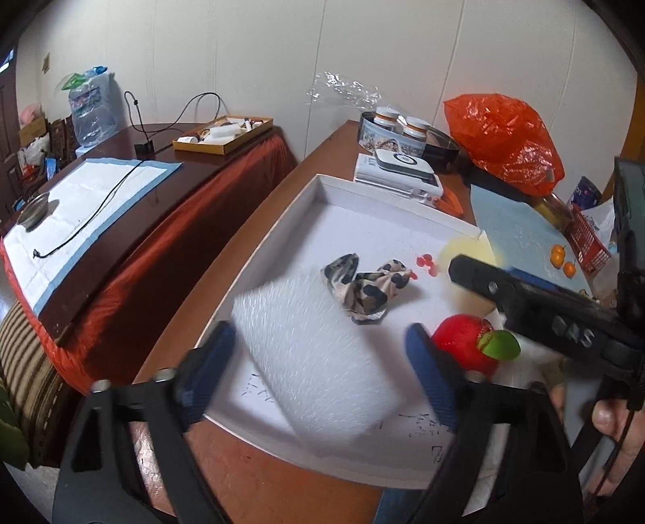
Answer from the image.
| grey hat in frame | 0 |
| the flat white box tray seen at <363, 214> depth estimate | 33.5 centimetres |
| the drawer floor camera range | not in view |
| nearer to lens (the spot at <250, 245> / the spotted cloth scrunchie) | the spotted cloth scrunchie |
